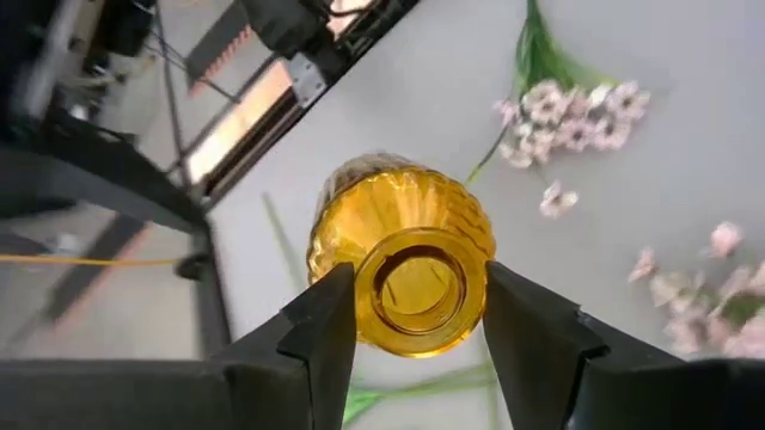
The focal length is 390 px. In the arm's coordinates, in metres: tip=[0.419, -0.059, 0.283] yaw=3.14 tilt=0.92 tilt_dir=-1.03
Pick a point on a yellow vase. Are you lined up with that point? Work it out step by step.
Yellow vase: pixel (402, 221)
Where the gripper would land if lowered vertically: (421, 286)
Gap right in the image ≈ 0.001 m
Gap up in the image ≈ 0.016 m
Image right, in the arm's axes = (cos(yaw), sin(yaw)) = (cos(3.14), sin(3.14)) = (-1.000, 0.002)
Image up, in the arm's axes = (-sin(yaw), cos(yaw)) = (-0.002, -1.000)
Move = gap right × image right + gap up × image up = 0.001 × (-1.000, 0.002) + 0.016 × (-0.002, -1.000) = (-0.001, -0.016) m
Goal = tip + move = (0.419, -0.059) + (-0.001, -0.016) = (0.418, -0.075) m
Length of the move = √((-0.001)² + (-0.016)²) = 0.016 m
Lined up (within 0.02 m)? 0.016 < 0.02, so yes
